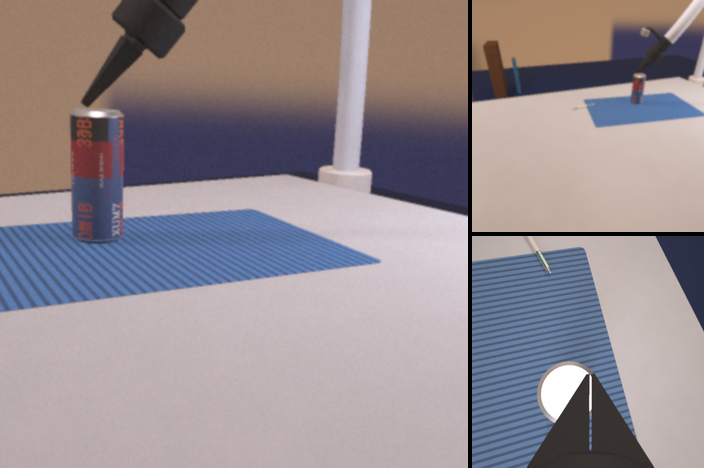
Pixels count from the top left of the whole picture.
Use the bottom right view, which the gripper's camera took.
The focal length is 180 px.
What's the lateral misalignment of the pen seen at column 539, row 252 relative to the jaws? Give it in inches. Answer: left 3.4 inches
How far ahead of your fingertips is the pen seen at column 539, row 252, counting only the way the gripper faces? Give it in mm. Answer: 225 millimetres
